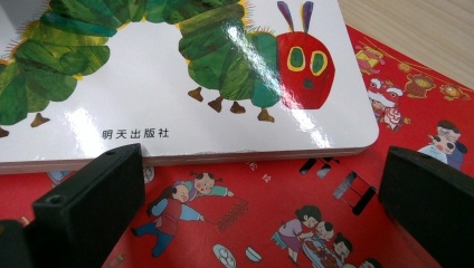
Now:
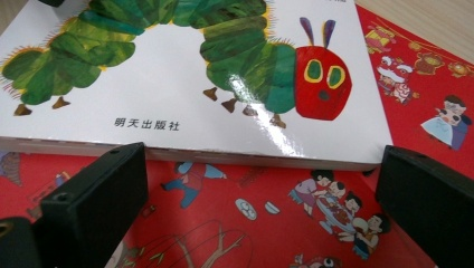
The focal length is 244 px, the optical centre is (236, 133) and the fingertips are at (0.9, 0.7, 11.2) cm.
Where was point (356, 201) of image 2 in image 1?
[345, 244]
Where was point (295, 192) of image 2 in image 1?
[279, 235]
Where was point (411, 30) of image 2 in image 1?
[400, 50]
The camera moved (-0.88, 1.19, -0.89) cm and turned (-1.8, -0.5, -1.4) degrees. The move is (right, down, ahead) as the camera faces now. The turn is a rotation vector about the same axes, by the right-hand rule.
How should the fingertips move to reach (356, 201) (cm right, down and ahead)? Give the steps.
In image 1: (345, 244)
Lens distortion: small
Corrected for the turn = (345, 244) rotated by (1.8, 0.5, 1.4) degrees = (343, 238)
Disparity in y = 238 − 201 = 37 px
Pixels from centre = 238 − 133 = 105 px
Depth = (focal length × move down − pixels from centre × move ahead) / disparity = (244 × 1.19 − 105 × (-0.89)) / 37 = (290.36 − (-93.45)) / 37 = 383.81 / 37 = 10.4 cm
Right of the camera = (x − centre x) × depth / focal length = (356 − 236) × 10.4 / 244 = 5.1 cm
Down from the camera = (y − centre y) × depth / focal length = (201 − 133) × 10.4 / 244 = 2.9 cm
From the fingertips = (right, down, depth) − fingertips = (5.1, 2.9, 10.4) − (0.9, 0.7, 11.2) = (4.2, 2.2, -0.8) cm
Between the fingers? no
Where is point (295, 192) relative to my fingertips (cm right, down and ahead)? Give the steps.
In image 1: (279, 235)
Lens distortion: small
Corrected for the turn = (279, 235) rotated by (1.8, 0.5, 1.4) degrees = (278, 227)
Disparity in y = 227 − 192 = 35 px
Pixels from centre = 227 − 133 = 94 px
Depth = (focal length × move down − pixels from centre × move ahead) / disparity = (244 × 1.19 − 94 × (-0.89)) / 35 = (290.36 − (-83.66)) / 35 = 374.02 / 35 = 10.7 cm
Right of the camera = (x − centre x) × depth / focal length = (295 − 236) × 10.7 / 244 = 2.6 cm
Down from the camera = (y − centre y) × depth / focal length = (192 − 133) × 10.7 / 244 = 2.6 cm
From the fingertips = (right, down, depth) − fingertips = (2.6, 2.6, 10.7) − (0.9, 0.7, 11.2) = (1.7, 1.9, -0.5) cm
Between the fingers? maybe
